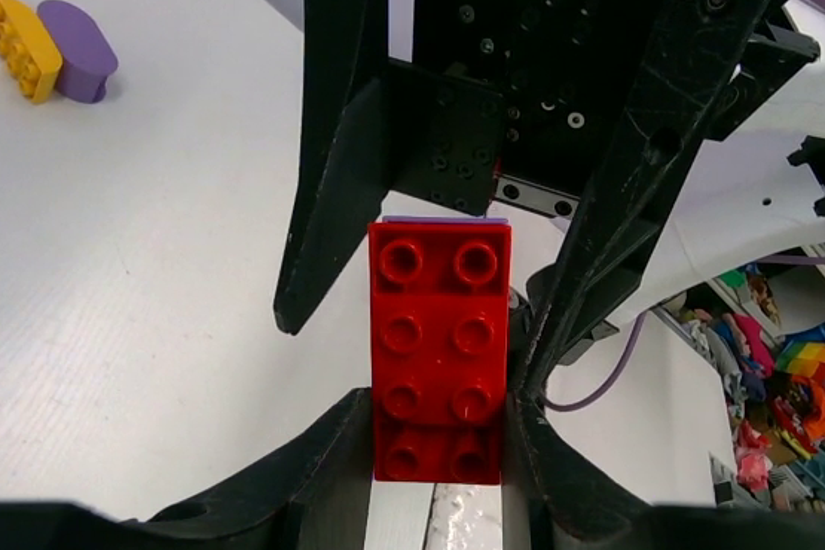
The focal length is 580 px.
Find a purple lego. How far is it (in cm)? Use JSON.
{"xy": [91, 61], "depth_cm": 40.6}
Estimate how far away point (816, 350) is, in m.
2.681
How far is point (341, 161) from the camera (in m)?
0.164
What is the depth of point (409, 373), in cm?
13.5
